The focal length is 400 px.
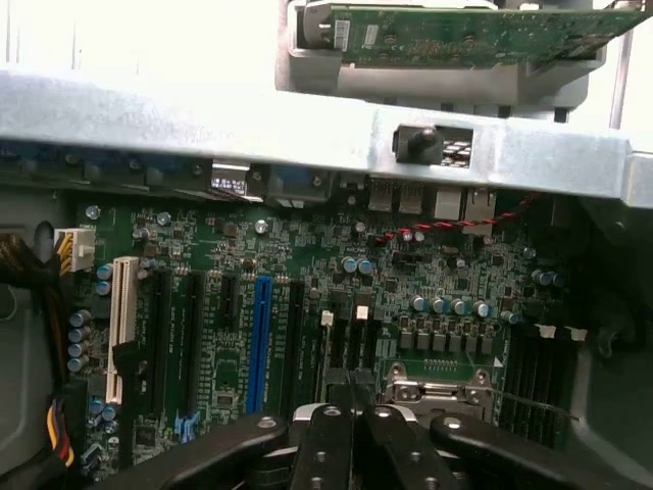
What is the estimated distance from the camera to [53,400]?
0.223 m

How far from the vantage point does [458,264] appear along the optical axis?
0.795ft

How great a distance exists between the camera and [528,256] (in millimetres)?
255

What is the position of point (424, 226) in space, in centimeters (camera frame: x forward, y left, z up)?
(24.9, -6.2, 1.5)

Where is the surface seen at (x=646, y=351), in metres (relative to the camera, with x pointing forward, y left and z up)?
(0.220, -0.178, -0.056)

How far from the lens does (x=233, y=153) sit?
9.5cm

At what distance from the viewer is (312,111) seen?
95mm

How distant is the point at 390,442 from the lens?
89 mm

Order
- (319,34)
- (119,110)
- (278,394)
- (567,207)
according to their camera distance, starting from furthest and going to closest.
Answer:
(278,394) > (567,207) > (319,34) > (119,110)

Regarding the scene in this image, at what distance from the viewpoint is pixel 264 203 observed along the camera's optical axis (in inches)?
9.51

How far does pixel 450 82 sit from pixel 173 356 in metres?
0.247

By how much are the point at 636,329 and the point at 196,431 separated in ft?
0.879

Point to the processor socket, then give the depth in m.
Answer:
[435,392], 0.255 m

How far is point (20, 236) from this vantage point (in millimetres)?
203

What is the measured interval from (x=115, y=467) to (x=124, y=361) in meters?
0.080

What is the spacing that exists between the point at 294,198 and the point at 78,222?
0.169 metres

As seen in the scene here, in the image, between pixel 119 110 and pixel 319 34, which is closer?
pixel 119 110

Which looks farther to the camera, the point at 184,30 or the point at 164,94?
the point at 184,30
